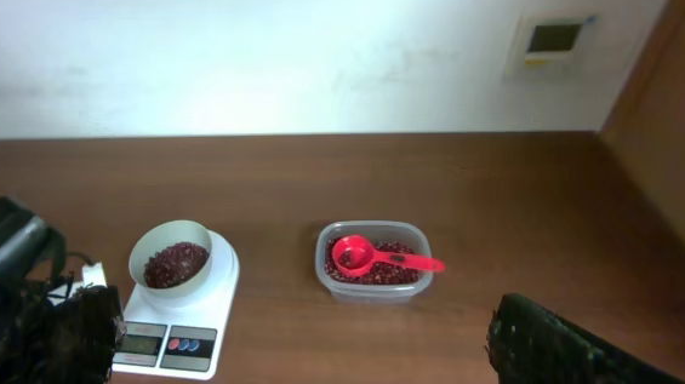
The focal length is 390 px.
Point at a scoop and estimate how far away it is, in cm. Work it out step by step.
Pixel: (355, 245)
Edge pixels: (332, 256), (423, 256)
Size in the image = 423 − 332 = 91 px
Actual size ≈ 12.8 cm
Distance = focal length × actual size ÷ size in the image = 390 × 12.8 ÷ 91 = 54.9 cm
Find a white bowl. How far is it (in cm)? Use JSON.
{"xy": [178, 231], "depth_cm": 62.0}
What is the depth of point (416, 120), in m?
0.859
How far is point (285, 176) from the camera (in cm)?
79.6
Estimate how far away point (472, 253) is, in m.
0.639
